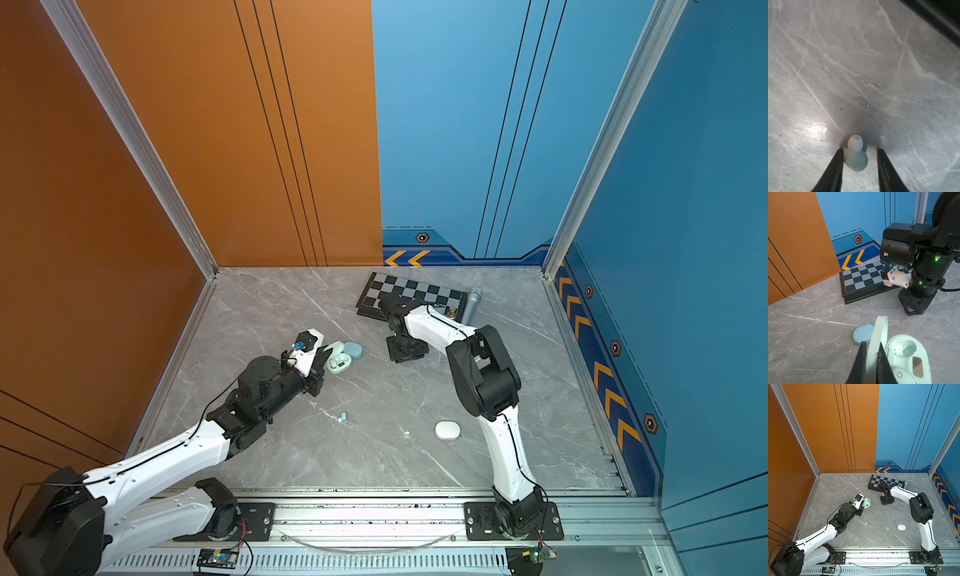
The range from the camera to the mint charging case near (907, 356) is one hundred three millimetres.
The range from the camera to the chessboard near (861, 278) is four hundred thirty-one millimetres.
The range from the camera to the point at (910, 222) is six hundred ninety millimetres.
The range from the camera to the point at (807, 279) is five hundred twenty-seven millimetres.
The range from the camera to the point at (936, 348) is two hundred forty-five millimetres.
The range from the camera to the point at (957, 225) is one hundred eighteen millimetres.
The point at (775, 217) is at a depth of three hundred seventy-seven millimetres.
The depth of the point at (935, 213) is one hundred thirty-four millimetres.
